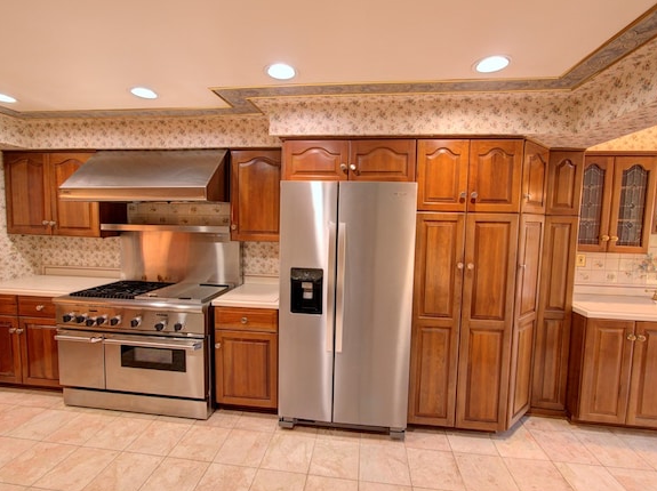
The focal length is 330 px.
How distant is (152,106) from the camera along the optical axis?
2464mm

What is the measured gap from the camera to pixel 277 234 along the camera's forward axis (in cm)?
272

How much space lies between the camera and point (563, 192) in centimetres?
250

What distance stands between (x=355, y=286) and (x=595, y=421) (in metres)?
2.13

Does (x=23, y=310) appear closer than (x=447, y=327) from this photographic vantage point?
No

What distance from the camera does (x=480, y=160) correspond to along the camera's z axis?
2231 mm

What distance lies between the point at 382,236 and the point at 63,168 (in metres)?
2.94

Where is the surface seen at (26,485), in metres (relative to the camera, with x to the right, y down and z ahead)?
(-1.74, 1.39, 1.86)

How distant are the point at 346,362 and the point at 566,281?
182 centimetres

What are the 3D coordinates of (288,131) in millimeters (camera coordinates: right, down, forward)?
(-283, -803, 2314)

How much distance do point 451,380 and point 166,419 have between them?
218 cm

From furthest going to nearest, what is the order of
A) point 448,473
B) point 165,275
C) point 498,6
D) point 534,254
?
point 165,275 → point 534,254 → point 448,473 → point 498,6

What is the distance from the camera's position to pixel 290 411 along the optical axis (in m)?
2.39

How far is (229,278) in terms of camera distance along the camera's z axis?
3.04 metres

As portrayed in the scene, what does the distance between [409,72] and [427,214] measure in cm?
90

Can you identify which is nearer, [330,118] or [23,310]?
[330,118]

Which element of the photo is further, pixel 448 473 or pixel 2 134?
pixel 2 134

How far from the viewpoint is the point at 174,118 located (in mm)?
2748

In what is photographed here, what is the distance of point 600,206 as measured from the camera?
2658 millimetres

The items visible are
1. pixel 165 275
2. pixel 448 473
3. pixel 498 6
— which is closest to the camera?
pixel 498 6

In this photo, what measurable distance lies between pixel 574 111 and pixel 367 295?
178 cm

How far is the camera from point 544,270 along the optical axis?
2555 millimetres

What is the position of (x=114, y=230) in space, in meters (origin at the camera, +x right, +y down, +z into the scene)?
(-1.98, -0.14, 3.01)
